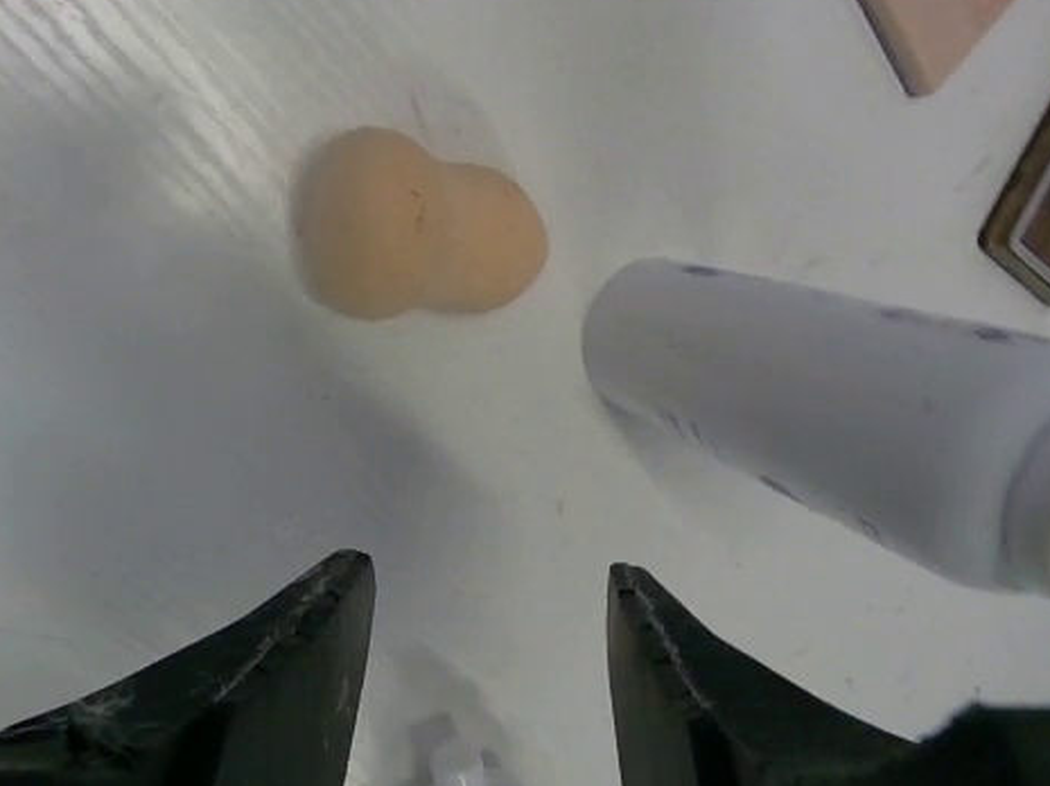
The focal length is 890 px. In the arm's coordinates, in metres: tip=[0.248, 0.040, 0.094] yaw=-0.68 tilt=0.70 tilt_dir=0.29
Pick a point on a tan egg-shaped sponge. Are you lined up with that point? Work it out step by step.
Tan egg-shaped sponge: at (407, 229)
Going straight down, the gripper lands at: (350, 449)
Offset right in the picture: about 0.004 m
Offset up in the picture: about 0.054 m
Picture right, in the arm's axes = (cos(yaw), sin(yaw)) = (cos(-0.68), sin(-0.68)) = (0.778, -0.629)
Picture up, in the arm's axes = (-sin(yaw), cos(yaw)) = (0.629, 0.778)
Move = offset right * picture right + offset up * picture up = 0.004 * (0.778, -0.629) + 0.054 * (0.629, 0.778) = (0.037, 0.039) m
Target = tip + move = (0.248, 0.040) + (0.037, 0.039) = (0.285, 0.079) m
Distance to move = sqrt(0.037^2 + 0.039^2) = 0.054 m
Lined up (within 0.02 m)? 0.054 >= 0.02, so no
